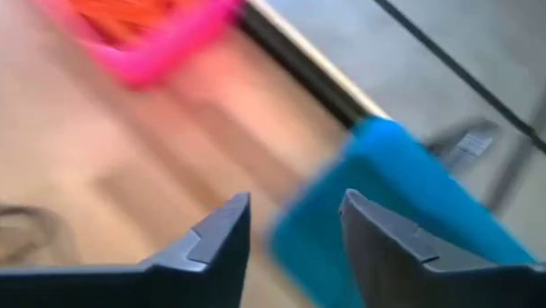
For this image, is the camera closer to the spot at pixel (x=75, y=213) or not, when compared with the spot at pixel (x=379, y=38)?

Yes.

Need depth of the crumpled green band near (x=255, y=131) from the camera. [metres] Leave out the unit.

Not in view.

which one is more distant the spot at pixel (x=506, y=118) or the spot at pixel (x=12, y=15)

spot at pixel (x=506, y=118)

